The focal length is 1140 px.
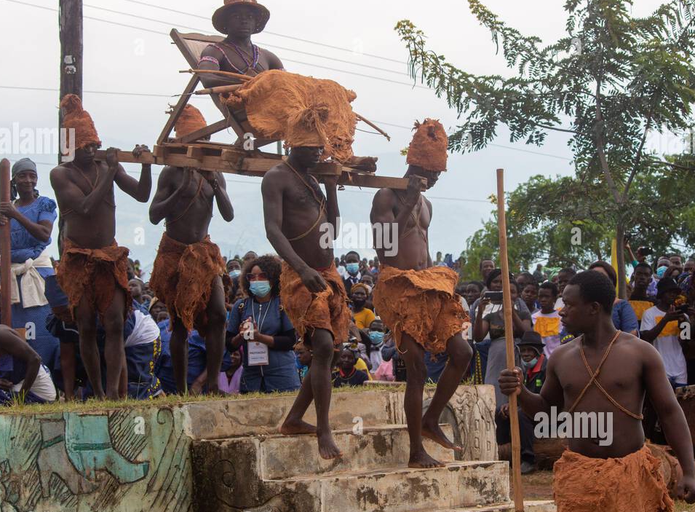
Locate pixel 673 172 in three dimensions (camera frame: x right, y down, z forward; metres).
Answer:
(3.52, -0.90, 12.23)

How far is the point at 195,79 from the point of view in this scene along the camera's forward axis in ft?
28.7

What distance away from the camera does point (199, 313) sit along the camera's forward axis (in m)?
8.76

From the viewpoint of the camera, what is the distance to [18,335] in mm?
9191

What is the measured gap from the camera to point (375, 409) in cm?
863

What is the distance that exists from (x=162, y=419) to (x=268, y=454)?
0.75 m

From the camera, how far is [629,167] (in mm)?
12257

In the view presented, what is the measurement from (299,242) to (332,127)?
1.03 meters

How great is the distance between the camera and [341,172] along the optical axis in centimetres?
799

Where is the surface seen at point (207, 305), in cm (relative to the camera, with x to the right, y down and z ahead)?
(-107, 38, 870)

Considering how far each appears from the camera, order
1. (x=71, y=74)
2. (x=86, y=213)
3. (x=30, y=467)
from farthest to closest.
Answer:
(x=71, y=74), (x=86, y=213), (x=30, y=467)

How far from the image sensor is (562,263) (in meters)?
22.5

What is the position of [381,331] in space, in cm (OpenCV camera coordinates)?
(40, 87, 1311)

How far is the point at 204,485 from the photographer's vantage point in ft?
24.6

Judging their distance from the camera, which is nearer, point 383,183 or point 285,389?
point 383,183

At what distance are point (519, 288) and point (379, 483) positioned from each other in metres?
5.34

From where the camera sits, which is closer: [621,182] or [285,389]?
[285,389]

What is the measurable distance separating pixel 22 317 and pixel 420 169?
4.32 meters

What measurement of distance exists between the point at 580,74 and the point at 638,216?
1.67 m

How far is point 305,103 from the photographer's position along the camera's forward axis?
8.26 m

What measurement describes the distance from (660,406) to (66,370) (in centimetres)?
548

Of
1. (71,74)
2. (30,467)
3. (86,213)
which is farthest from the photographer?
(71,74)

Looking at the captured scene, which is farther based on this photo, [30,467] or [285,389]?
[285,389]
